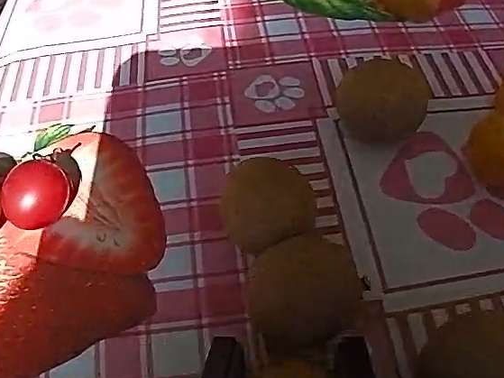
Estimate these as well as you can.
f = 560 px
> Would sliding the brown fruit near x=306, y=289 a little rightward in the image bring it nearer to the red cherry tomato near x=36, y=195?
no
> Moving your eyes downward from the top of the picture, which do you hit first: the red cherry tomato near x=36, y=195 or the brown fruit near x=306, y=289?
the red cherry tomato
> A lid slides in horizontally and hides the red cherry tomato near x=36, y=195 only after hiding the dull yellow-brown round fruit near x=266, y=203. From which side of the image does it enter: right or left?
right
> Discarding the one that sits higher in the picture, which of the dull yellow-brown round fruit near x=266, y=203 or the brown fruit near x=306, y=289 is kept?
the brown fruit
